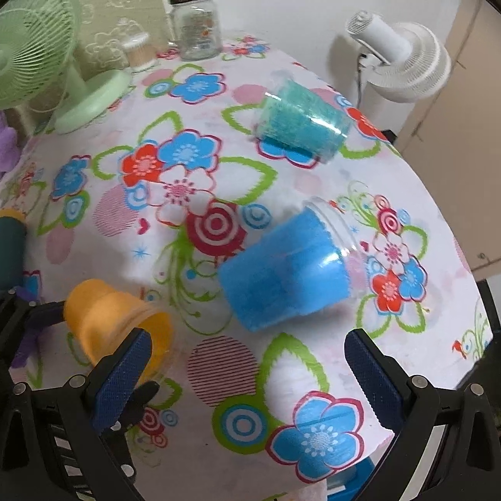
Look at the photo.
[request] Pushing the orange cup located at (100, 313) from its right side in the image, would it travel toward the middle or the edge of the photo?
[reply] the edge
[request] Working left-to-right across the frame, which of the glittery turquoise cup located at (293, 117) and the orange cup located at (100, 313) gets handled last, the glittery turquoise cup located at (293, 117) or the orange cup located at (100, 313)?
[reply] the glittery turquoise cup
